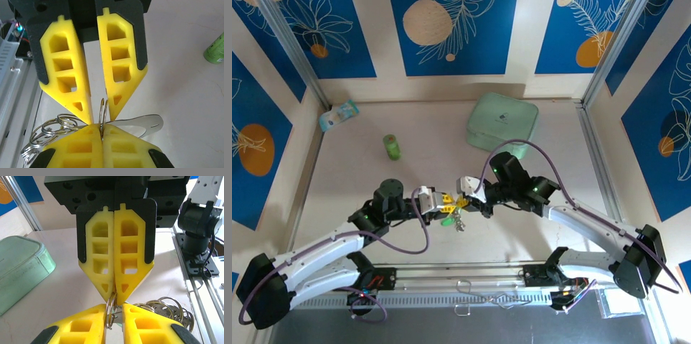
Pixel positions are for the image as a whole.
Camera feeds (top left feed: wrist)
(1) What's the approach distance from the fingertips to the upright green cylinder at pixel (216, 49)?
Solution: Approximately 29.2 cm.
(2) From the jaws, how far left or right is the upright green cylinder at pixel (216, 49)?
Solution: Estimate: 28.0 cm to the right.
